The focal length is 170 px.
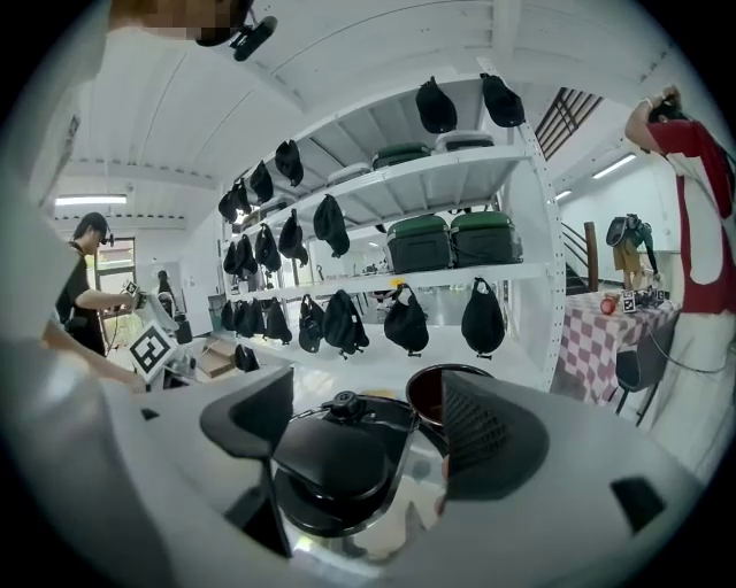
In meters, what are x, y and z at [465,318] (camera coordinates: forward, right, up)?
(0.531, 0.336, -0.099)

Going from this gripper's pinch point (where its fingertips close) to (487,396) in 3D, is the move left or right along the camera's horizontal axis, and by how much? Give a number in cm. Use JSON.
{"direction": "right", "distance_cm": 5.3}

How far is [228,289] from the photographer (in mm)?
1204

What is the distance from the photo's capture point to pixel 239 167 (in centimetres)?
177.5

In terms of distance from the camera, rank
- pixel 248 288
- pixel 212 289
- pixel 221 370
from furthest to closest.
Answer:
pixel 212 289 → pixel 221 370 → pixel 248 288

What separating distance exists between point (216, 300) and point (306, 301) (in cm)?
403.7

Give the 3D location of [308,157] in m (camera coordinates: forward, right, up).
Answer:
(0.947, -0.370, 0.864)

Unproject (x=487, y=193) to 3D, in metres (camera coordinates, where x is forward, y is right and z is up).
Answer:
(0.812, 0.711, 0.560)

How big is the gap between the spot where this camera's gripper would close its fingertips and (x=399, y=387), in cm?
56.7

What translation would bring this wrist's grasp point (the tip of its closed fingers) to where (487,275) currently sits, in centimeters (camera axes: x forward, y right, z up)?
(39.6, 41.0, 10.0)

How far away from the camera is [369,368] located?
723mm

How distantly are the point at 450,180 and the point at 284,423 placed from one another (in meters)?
0.947

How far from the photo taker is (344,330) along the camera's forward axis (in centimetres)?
68.0

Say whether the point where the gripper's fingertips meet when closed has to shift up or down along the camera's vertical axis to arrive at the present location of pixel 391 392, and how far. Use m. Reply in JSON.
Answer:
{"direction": "down", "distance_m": 0.266}

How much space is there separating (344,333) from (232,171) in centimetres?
285.0

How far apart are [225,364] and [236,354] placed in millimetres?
1216

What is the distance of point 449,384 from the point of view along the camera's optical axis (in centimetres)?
7.5

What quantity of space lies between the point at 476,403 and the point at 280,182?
1591mm

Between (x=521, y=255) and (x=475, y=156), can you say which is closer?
(x=475, y=156)

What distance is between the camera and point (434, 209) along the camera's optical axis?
106.2 centimetres

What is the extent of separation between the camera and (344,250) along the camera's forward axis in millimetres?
697

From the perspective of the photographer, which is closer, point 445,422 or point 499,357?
point 445,422

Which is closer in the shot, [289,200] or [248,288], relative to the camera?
[289,200]

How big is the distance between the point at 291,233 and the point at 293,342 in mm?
672

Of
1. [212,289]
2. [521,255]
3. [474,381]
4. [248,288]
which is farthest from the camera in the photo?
[212,289]

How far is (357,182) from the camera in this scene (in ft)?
2.113

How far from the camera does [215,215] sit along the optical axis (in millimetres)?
3410
